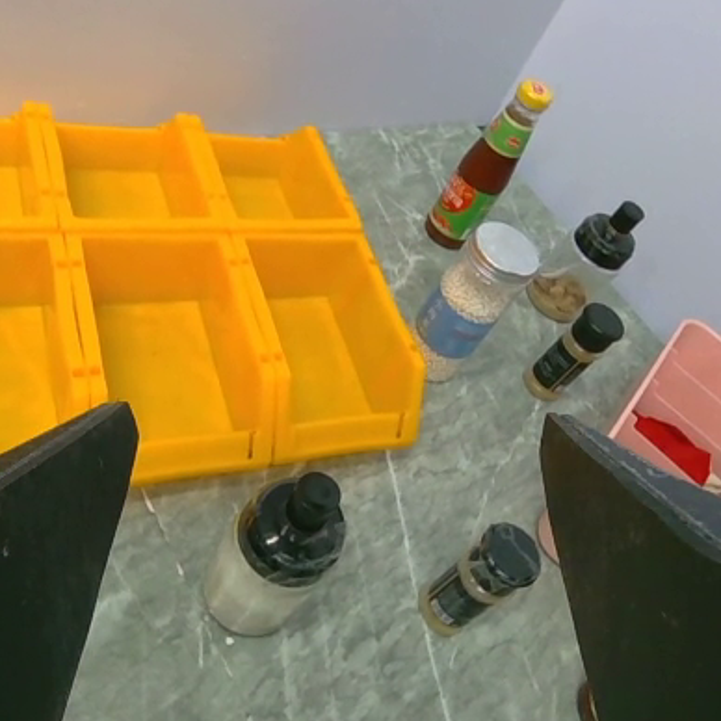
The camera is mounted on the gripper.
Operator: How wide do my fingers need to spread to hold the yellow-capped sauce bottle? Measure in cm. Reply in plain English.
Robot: I'd estimate 4.9 cm.
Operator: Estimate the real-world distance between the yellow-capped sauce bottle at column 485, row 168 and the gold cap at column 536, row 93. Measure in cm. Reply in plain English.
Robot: 8.4 cm
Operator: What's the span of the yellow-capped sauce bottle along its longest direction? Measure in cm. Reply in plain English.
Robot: My estimate is 19.0 cm.
